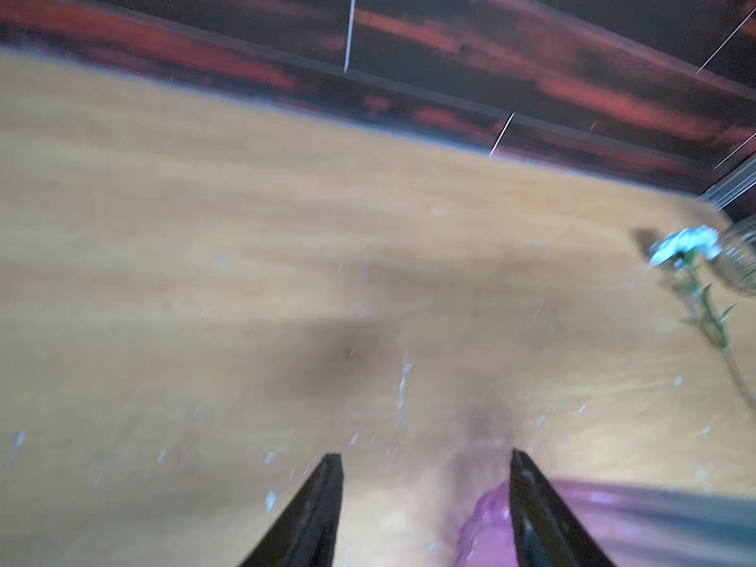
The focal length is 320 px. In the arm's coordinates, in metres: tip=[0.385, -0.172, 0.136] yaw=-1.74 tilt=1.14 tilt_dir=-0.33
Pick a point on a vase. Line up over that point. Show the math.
Vase: at (485, 530)
Where the gripper would land: (353, 504)
Error right in the image ≈ 0.085 m
Error up in the image ≈ -0.012 m
Image right, in the arm's axes = (cos(yaw), sin(yaw)) = (cos(-1.74), sin(-1.74)) = (-0.168, -0.986)
Image up, in the arm's axes = (-sin(yaw), cos(yaw)) = (0.986, -0.168)
Move = error right × image right + error up × image up = 0.085 × (-0.168, -0.986) + (-0.012) × (0.986, -0.168) = (-0.026, -0.082) m
New position = tip + move = (0.385, -0.172) + (-0.026, -0.082) = (0.359, -0.254) m
Length of the move = √((-0.026)² + (-0.082)²) = 0.086 m
Lined up before the move (within 0.02 m)? 0.086 ≥ 0.02, so no
